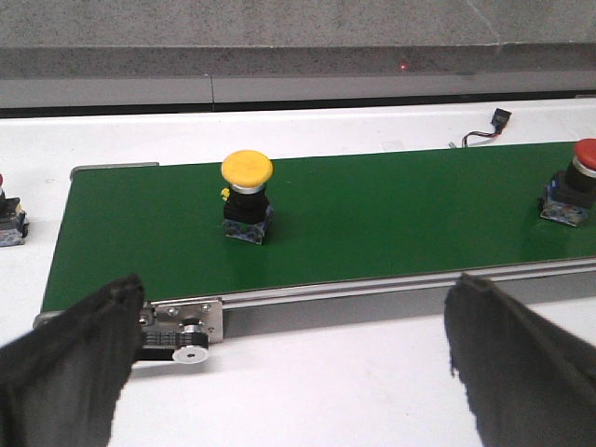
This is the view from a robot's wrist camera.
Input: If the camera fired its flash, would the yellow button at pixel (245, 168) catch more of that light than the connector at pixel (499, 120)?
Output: Yes.
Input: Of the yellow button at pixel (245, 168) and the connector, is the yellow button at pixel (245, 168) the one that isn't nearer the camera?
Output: No.
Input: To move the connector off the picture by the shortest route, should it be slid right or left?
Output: Right.
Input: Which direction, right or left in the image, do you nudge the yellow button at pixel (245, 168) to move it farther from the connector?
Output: Left.
